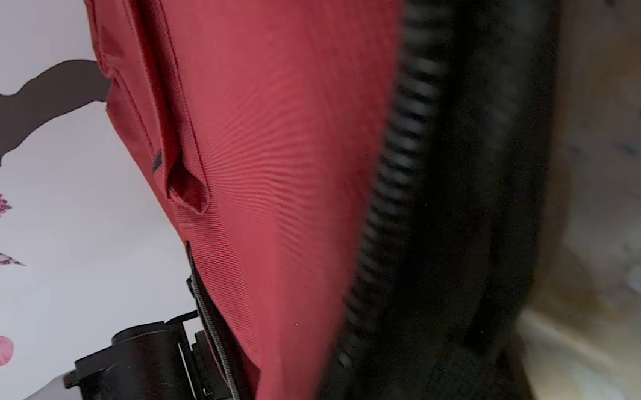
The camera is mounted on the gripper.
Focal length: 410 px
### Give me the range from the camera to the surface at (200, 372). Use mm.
363 mm

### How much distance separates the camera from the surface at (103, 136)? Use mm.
638 mm

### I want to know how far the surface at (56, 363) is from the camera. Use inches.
25.8 in

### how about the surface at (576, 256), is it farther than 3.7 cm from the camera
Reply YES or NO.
YES

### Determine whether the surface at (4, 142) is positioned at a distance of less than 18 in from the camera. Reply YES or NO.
NO

